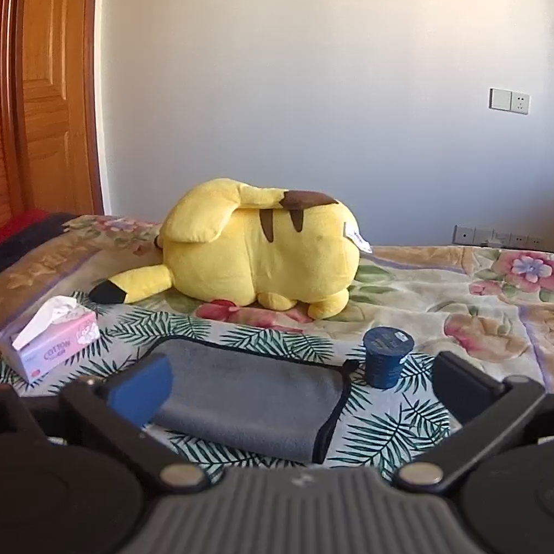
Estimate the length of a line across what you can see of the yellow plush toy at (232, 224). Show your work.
True size ≈ 21.8 cm
Edges: (227, 300), (235, 181)
Apparent size = √((235 - 227)² + (300 - 181)²) = 119 px
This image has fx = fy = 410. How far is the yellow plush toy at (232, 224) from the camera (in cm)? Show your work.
Depth = focal length × true size / apparent size = 410 × 21.8 / 119 = 75.1 cm
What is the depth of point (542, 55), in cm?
123.8
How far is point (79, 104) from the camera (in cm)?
161.3
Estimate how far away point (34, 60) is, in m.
1.278
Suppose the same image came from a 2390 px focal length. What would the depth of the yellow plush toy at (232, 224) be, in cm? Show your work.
Depth = focal length × true size / apparent size = 2390 × 21.8 / 119 = 437.8 cm
